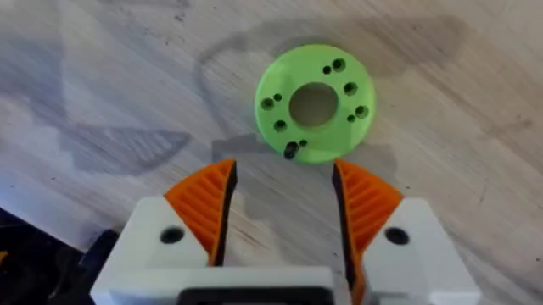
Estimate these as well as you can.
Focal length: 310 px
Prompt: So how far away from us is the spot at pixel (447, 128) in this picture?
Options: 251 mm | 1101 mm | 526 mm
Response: 251 mm

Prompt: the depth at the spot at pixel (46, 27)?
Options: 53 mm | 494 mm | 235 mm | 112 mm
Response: 235 mm

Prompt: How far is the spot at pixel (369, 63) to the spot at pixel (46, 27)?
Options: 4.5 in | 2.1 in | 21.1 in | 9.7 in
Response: 9.7 in

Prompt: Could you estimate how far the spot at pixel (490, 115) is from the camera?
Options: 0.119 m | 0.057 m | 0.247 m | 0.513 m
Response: 0.247 m

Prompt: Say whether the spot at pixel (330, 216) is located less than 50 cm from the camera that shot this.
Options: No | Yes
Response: Yes

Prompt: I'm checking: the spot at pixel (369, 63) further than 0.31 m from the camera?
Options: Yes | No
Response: No

